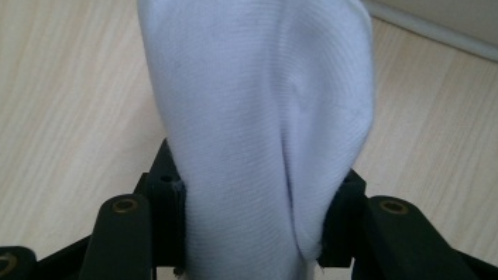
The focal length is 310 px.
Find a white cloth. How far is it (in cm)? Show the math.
Location: (258, 36)
Endpoints: (169, 141), (363, 141)
Apparent size = 363 - 169 = 194 px
Actual size ≈ 4.8 cm
Depth = focal length × actual size / apparent size = 310 × 4.8 / 194 = 7.7 cm
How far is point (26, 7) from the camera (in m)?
0.20
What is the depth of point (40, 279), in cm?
6.1
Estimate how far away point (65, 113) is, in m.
0.19
